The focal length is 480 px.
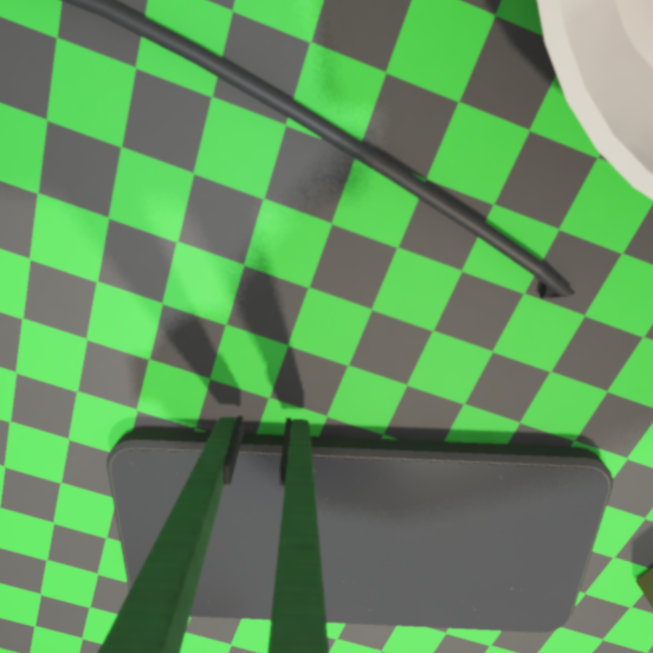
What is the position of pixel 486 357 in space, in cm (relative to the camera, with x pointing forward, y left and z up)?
(12.7, -4.2, -0.8)

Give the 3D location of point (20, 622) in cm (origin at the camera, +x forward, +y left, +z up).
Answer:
(17.1, 10.9, -10.5)

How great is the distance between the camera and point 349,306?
0.401 feet

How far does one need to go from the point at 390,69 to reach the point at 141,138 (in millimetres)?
57

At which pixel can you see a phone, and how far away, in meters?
[383, 527], 0.139 meters

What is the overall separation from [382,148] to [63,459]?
0.126 meters

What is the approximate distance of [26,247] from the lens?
11.9cm

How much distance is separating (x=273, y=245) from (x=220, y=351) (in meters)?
0.033

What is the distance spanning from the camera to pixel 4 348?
0.425 feet

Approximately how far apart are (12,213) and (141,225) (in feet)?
0.102

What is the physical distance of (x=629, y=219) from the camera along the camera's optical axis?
0.112 m

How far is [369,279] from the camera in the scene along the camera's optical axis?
119 millimetres

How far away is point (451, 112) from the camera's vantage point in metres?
0.105

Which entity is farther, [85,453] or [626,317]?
[85,453]

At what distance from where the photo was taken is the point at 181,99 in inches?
4.14

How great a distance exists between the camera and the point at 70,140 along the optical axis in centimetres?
10.9

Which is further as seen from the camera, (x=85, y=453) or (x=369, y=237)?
(x=85, y=453)

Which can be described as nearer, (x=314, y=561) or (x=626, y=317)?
(x=314, y=561)
